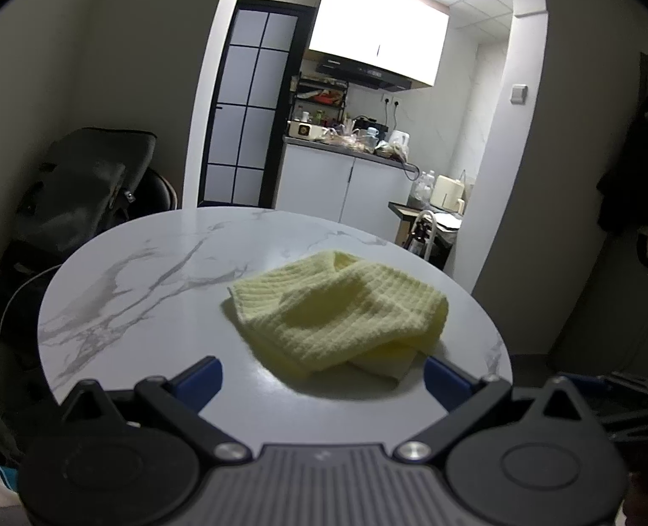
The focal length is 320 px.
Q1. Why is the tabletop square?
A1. It isn't square; the tabletop is round.

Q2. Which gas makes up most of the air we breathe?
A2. Nitrogen

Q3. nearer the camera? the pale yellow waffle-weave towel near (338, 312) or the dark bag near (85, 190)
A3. The pale yellow waffle-weave towel.

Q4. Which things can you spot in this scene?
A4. A towel, a table, a dark bag on a chair, a door with glass panes, cabinets, a cluttered counter, a wall switch and a gripper.

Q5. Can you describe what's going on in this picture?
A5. A robot gripper with blue-tipped fingers faces a crumpled pale yellow towel on a round marble-patterned table, with a small kitchen area in the background.

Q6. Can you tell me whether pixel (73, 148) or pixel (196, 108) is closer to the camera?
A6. Pixel (73, 148).

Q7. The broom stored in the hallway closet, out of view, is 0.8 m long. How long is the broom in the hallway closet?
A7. 0.8 m

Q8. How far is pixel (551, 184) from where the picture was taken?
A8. 1049 mm.

